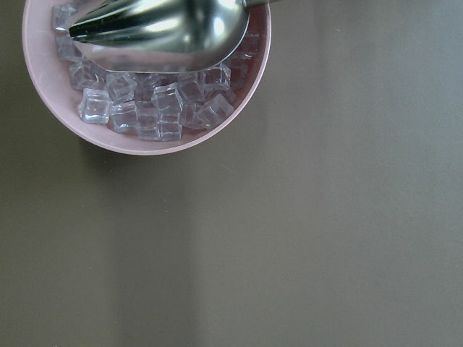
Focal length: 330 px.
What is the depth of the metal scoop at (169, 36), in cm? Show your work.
Actual size: about 14.3 cm
Edge pixels: (71, 36), (243, 36)
Size in pixels = 243 - 71 = 172 px
Depth = focal length * actual size / size in pixels = 330 * 14.3 / 172 = 27.4 cm
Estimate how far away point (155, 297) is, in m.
0.364
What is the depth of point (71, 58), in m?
0.301
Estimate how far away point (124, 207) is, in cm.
36.3
